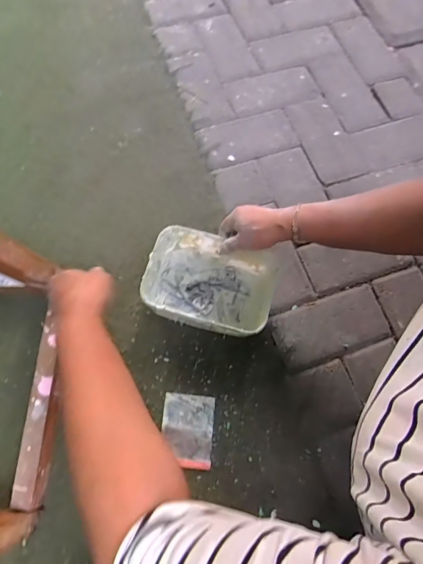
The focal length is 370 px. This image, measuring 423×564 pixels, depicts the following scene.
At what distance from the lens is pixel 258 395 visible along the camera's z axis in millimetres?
610

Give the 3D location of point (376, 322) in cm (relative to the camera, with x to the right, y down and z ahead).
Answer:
(29.9, 7.3, 67.4)

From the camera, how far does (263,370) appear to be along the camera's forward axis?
0.621m

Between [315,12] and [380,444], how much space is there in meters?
1.059

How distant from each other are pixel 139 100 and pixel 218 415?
65.6cm

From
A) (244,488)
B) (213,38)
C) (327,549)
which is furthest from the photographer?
(213,38)

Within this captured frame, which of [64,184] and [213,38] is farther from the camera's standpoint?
[213,38]

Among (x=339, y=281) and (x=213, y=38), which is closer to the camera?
(x=339, y=281)

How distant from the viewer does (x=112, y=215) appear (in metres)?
0.686

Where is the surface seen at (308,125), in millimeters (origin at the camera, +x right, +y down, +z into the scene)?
(212, -342, 809)

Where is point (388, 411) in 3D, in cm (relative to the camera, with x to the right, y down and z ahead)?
(13.1, 9.6, 27.6)

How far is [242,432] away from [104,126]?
2.129 ft

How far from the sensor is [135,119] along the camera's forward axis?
2.555 feet

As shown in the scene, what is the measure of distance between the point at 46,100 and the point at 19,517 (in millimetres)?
754

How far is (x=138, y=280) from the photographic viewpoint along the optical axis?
667 mm

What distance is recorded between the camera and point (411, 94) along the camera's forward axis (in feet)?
2.815

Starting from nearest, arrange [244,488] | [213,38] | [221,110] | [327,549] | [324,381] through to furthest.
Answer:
[327,549]
[244,488]
[324,381]
[221,110]
[213,38]

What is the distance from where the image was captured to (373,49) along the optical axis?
35.43 inches

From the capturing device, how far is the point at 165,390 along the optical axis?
595 millimetres

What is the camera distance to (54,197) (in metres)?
0.688

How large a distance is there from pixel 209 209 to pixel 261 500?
497mm

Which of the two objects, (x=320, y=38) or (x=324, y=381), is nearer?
(x=324, y=381)

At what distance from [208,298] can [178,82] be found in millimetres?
515
